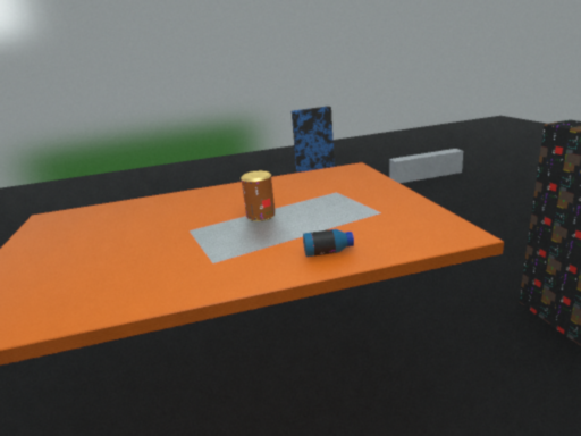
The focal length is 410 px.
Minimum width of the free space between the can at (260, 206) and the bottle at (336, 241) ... 19.6 cm
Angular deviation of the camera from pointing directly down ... 68 degrees
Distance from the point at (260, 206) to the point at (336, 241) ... 26.6 cm
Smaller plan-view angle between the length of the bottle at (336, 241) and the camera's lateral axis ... 7 degrees
